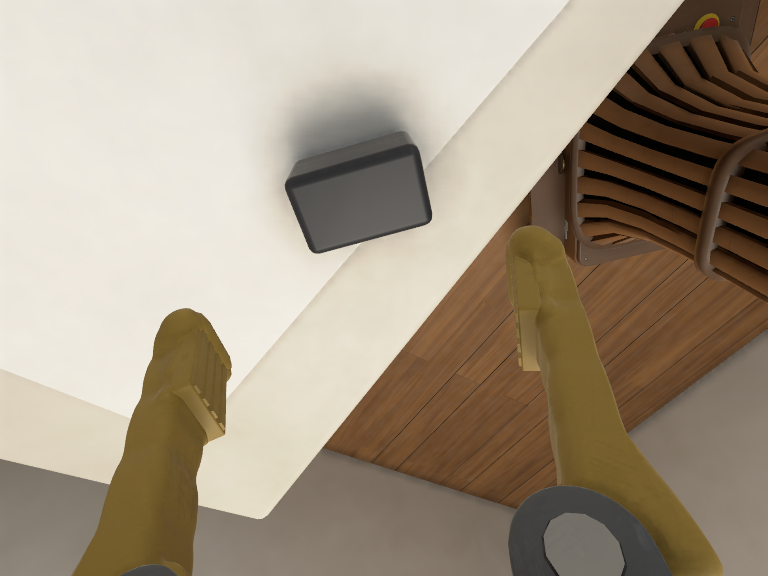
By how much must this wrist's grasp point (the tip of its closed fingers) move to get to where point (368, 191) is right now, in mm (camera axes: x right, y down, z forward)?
(0, -60, 85)

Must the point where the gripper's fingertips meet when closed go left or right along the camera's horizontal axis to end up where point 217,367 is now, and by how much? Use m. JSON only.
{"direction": "left", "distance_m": 0.046}

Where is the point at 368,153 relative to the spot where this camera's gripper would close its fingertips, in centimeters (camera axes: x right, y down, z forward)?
(0.0, -8.1, 8.2)

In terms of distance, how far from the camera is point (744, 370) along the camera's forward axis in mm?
1399

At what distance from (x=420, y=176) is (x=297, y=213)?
74 mm

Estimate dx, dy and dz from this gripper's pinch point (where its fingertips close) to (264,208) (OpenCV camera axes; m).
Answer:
(-0.076, -0.061, 0.137)

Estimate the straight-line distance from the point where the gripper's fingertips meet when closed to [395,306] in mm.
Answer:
195

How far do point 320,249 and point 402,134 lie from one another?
87 mm

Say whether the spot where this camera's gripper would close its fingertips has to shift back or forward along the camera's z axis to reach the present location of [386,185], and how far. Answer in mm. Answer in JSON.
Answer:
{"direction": "forward", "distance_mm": 84}

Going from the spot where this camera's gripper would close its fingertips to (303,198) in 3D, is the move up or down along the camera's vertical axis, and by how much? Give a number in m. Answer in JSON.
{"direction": "up", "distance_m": 0.056}

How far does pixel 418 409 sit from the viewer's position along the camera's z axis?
1488mm

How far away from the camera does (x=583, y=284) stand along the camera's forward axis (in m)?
1.24

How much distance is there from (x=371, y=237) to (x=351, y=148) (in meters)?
0.06

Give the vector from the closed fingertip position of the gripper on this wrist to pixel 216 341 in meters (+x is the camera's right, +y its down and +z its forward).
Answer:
(-0.049, 0.013, -0.003)

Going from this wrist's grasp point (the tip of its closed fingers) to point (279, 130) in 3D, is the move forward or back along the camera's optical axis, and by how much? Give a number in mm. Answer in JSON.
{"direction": "forward", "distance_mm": 111}

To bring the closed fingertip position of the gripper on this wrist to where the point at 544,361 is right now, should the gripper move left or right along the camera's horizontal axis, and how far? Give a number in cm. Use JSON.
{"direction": "right", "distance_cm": 4.5}

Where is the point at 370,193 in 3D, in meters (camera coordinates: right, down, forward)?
(-0.008, -0.054, 0.222)

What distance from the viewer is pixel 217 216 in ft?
0.90

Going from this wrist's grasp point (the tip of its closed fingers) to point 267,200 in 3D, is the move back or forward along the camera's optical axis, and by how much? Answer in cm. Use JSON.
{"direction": "forward", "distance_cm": 13.5}

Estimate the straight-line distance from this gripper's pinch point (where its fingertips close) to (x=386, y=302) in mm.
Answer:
192
